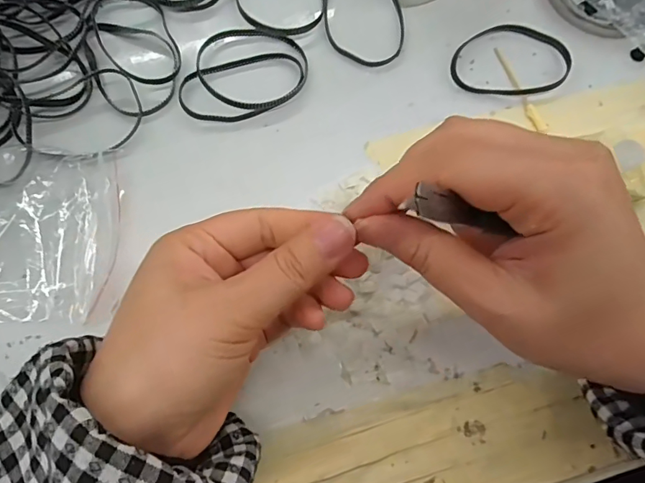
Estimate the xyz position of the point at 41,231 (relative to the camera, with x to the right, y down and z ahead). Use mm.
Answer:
(-137, -5, 217)

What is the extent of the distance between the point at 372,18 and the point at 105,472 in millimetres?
278

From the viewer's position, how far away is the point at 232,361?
165 millimetres

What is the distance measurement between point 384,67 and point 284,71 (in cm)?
6.1

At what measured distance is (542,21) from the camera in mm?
303

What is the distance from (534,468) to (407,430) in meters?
0.063

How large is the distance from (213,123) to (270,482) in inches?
7.51

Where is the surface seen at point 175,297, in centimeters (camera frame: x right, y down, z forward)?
(-5.5, 2.1, 17.0)

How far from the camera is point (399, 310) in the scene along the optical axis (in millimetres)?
248

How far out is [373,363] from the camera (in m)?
0.244

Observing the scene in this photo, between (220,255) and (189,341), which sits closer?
(189,341)

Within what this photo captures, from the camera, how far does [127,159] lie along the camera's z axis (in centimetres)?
24.9

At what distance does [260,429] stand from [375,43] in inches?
9.05

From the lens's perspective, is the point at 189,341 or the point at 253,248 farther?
the point at 253,248

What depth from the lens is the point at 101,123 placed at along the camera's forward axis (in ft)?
0.843

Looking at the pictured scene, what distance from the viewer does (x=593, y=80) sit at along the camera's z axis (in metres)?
0.297

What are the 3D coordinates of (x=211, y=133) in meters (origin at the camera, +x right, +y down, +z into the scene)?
(-0.064, -0.061, 0.264)

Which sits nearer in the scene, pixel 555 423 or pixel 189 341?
pixel 189 341

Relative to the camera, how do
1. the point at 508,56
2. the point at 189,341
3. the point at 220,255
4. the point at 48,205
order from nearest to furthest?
1. the point at 189,341
2. the point at 220,255
3. the point at 48,205
4. the point at 508,56

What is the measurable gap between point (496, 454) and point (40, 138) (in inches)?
11.38

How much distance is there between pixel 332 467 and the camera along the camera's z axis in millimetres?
222

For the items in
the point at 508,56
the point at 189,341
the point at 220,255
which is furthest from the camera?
the point at 508,56

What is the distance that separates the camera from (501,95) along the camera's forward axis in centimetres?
28.9
